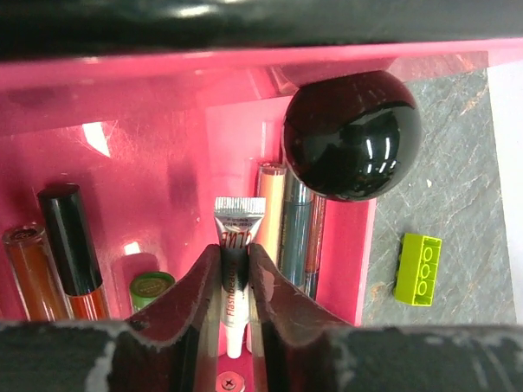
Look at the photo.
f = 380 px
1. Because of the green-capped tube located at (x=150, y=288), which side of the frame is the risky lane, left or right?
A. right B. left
B
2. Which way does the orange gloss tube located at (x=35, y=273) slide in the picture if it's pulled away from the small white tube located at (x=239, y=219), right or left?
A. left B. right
A
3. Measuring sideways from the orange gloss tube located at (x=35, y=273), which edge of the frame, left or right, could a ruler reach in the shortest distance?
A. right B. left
B
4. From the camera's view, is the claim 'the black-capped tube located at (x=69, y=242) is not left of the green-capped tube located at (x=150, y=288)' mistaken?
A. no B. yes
B
